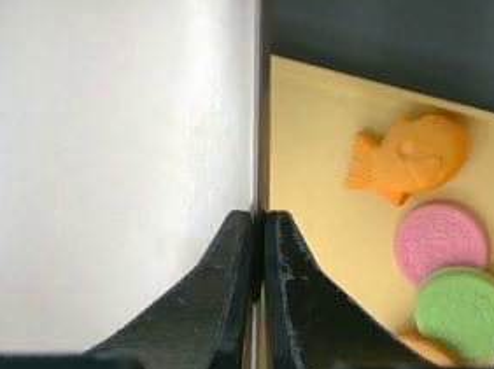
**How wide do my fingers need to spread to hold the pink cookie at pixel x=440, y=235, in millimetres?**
30 millimetres, roughly.

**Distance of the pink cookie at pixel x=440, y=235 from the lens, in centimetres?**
Roughly 32.3 centimetres.

